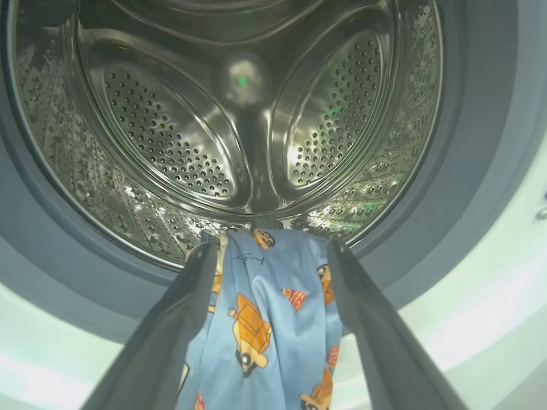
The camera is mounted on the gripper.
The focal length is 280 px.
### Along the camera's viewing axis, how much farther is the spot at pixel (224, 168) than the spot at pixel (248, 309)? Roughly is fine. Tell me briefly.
Roughly 32 centimeters farther from the camera.

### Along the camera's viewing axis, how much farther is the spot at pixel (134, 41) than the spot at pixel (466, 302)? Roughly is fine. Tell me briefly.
Roughly 20 centimeters farther from the camera.

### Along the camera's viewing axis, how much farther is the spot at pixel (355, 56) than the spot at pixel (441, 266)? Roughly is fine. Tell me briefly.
Roughly 26 centimeters farther from the camera.

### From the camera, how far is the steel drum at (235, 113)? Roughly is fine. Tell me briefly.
47 centimeters or so.

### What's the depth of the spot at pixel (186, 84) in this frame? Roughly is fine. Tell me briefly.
It's 45 centimeters away.

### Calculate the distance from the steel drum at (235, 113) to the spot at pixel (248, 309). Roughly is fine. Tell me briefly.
About 36 centimeters, straight-line.

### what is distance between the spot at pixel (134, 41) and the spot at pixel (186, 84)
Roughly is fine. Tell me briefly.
Roughly 9 centimeters.

